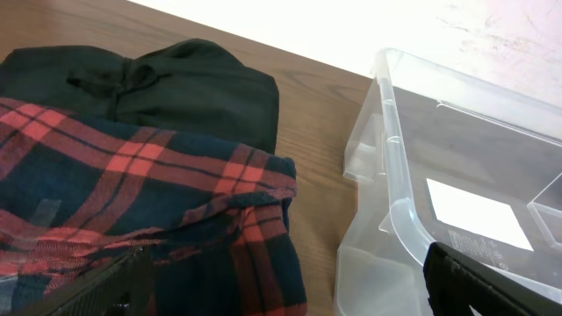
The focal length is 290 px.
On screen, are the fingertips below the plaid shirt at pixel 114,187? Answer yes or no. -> yes
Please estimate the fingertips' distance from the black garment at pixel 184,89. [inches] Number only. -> 10.3
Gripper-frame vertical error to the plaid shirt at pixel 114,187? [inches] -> down 1.5
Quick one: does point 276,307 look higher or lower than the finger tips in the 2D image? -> lower
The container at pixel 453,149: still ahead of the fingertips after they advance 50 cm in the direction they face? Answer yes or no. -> no
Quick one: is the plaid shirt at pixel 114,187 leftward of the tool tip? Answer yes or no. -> yes
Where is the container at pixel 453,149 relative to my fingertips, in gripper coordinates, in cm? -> right 22.9 / down 8.6 / forward 27.9
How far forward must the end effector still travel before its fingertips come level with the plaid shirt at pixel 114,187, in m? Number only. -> 0.104
